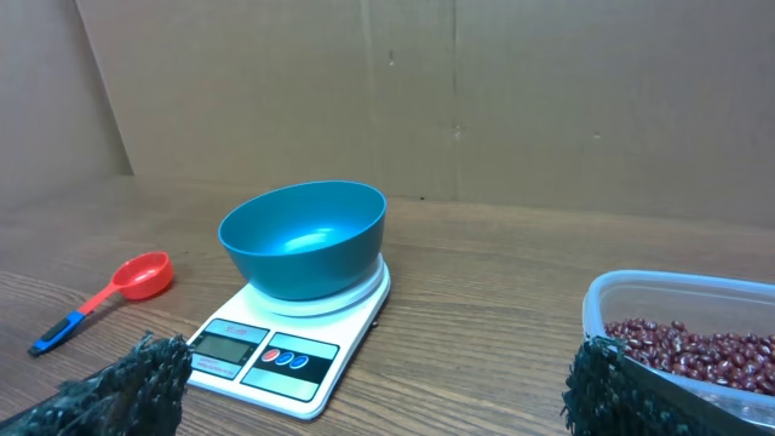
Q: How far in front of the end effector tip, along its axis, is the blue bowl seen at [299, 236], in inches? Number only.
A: 13.6
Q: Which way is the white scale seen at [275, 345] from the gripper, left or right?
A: left
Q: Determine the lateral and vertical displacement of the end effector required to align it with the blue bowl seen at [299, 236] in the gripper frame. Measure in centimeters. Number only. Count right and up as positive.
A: -10.3, -14.7
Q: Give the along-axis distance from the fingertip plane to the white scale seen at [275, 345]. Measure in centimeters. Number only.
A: 19.5
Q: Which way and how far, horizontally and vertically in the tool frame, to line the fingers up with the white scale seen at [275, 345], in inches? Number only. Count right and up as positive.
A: -3.8, -7.0
